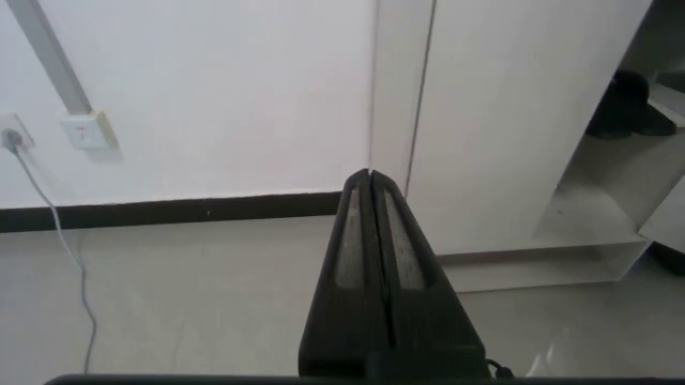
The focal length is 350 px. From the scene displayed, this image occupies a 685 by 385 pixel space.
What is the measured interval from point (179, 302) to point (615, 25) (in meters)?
0.78

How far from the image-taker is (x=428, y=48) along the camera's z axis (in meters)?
0.37

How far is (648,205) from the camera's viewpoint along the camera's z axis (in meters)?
0.59

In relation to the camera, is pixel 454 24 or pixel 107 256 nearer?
pixel 454 24

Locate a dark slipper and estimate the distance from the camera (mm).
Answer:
[632,102], 536 mm

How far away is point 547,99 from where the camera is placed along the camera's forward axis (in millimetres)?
425

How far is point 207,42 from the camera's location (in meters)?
0.58

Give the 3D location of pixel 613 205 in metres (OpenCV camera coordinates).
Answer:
(0.527, 0.015, 0.661)

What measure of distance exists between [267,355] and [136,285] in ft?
1.01

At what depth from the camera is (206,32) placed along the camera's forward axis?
0.57 metres

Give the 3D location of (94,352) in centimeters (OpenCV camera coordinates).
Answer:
(-42.5, 26.8, 59.5)

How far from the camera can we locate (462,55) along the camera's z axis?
378mm

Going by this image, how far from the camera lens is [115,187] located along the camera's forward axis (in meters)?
0.72

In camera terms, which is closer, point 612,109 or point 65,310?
point 612,109

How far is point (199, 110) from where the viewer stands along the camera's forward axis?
0.65 meters

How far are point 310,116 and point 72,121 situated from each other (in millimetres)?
424

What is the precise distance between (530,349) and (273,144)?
61.4cm

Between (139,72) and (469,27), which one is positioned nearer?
(469,27)
